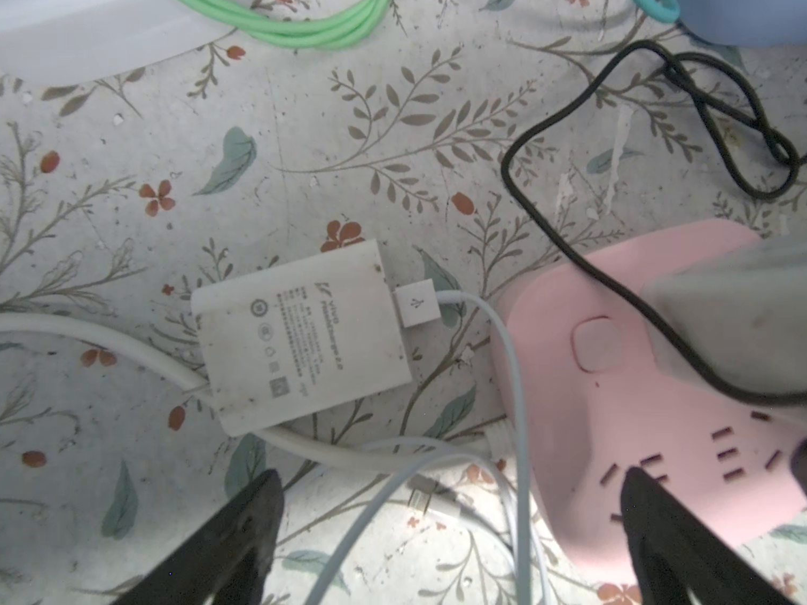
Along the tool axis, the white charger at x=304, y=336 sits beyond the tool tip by 31 millimetres.
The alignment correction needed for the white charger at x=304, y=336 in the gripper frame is 44 millimetres to the left and 25 millimetres up.
